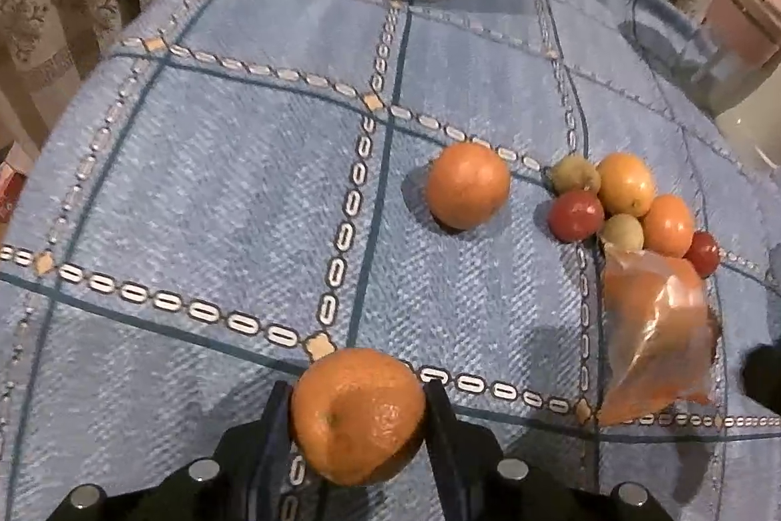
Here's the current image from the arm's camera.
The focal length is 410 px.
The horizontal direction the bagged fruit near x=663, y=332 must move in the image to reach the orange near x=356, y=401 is left.
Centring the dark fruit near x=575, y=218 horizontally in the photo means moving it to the left.
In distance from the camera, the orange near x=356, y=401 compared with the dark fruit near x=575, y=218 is closer.
